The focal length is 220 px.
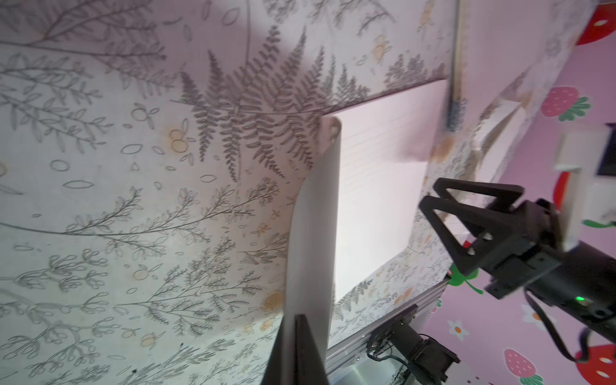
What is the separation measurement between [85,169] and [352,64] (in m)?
0.178

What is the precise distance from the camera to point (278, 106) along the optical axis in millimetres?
147

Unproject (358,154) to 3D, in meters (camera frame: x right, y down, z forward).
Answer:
(0.058, -0.042, 0.214)

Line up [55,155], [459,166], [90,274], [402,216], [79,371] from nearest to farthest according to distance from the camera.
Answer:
[55,155], [90,274], [79,371], [402,216], [459,166]

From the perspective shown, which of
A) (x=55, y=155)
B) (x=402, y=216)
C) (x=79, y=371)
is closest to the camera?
(x=55, y=155)

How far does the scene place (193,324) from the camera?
0.189 m

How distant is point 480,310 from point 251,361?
0.720m

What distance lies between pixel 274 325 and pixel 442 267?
54.4 centimetres

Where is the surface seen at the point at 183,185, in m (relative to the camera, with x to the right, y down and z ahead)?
(-0.073, -0.008, 0.135)

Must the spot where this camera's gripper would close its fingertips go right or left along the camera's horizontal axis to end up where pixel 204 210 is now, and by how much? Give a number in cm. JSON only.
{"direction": "left", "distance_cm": 6.7}

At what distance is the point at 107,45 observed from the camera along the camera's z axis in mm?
94

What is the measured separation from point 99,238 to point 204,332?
12.7cm

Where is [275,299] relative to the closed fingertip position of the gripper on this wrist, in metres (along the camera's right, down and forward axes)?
(-0.028, 0.053, 0.144)

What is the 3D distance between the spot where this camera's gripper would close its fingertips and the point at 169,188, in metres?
0.105

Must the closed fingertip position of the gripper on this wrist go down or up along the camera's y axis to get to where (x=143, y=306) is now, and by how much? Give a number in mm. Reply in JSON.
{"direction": "down", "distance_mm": 22}

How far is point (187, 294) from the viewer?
0.567 feet

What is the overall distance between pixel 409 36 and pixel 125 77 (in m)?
0.208

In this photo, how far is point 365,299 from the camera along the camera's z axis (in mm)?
395

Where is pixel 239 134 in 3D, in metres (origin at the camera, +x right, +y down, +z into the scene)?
(-0.040, -0.040, 0.141)

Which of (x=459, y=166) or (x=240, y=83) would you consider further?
(x=459, y=166)

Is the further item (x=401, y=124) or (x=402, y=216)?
(x=402, y=216)

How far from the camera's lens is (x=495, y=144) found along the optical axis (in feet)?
1.347

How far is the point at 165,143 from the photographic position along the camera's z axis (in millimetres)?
121

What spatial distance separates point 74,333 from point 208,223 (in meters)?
0.103

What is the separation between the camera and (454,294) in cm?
70.0

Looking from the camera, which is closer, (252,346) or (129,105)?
(129,105)

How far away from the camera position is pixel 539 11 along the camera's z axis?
29.8cm
